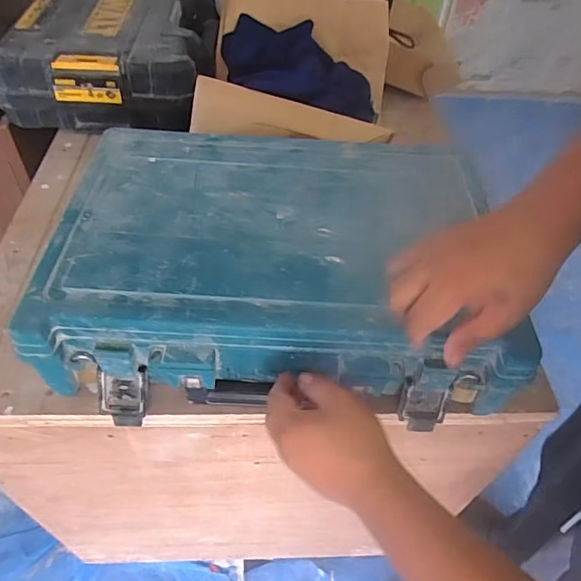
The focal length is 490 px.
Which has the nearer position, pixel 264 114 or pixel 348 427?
pixel 348 427

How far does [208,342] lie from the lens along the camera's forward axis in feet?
1.466

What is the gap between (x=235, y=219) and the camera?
1.717ft

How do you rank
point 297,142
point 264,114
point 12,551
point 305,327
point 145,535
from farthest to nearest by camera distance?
point 12,551, point 145,535, point 264,114, point 297,142, point 305,327

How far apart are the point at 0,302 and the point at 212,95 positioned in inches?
15.58

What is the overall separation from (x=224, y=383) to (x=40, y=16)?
72.4 cm

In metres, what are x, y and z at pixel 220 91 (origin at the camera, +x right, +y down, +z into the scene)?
(-0.100, -0.286, 0.702)

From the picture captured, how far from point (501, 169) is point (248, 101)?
1.635 metres

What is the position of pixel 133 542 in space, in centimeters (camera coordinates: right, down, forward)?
(-27.3, 43.9, 85.8)

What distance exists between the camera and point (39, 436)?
1.738 feet

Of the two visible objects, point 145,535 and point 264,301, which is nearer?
point 264,301

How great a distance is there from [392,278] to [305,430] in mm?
140

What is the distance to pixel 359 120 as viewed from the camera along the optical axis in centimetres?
70.7

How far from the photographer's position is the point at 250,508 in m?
0.746

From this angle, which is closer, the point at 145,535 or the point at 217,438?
the point at 217,438

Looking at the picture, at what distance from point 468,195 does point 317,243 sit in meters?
0.196

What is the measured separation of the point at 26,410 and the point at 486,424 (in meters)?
0.486

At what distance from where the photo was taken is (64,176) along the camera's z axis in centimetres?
73.0

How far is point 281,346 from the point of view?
1.469ft

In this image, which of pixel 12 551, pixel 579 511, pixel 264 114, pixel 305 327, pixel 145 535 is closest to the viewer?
pixel 305 327

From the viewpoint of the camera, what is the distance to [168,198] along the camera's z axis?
538mm

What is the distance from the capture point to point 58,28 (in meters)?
0.792

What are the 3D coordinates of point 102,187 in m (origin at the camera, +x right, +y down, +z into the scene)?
(-0.210, -0.115, 0.547)
